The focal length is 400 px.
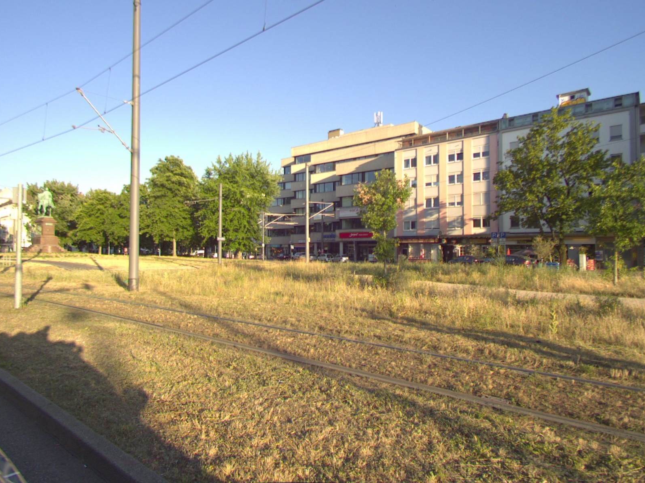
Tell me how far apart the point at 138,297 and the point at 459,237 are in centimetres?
4623

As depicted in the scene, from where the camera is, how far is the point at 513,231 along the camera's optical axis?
5019cm

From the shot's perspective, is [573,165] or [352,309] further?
[573,165]

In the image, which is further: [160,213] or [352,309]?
[160,213]

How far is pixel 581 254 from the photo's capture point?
42645 millimetres

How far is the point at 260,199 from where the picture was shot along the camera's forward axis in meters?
55.8

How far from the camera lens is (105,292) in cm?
1531

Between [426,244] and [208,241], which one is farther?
[208,241]

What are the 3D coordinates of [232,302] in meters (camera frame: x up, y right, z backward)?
(-1.80, -2.71, -12.00)

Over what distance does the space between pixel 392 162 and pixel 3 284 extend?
5691 centimetres

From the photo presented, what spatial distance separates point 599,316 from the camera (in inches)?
388

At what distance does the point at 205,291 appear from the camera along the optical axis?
15.4 meters

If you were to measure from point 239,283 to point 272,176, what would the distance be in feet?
150

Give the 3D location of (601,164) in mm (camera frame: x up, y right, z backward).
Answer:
(6507, 24012, -36325)

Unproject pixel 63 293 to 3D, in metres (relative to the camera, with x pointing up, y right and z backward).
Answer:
(-1.95, -10.04, -15.04)

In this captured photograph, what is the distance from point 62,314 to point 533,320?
10.7 m

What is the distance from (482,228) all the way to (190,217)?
143 ft

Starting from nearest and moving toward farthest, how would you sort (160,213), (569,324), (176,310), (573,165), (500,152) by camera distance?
(569,324), (176,310), (573,165), (500,152), (160,213)

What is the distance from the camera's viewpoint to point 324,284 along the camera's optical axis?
708 inches

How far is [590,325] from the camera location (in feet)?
26.2

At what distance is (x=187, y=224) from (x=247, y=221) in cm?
1168

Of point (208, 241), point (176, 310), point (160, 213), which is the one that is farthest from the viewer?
point (208, 241)

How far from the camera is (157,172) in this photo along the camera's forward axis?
6250cm
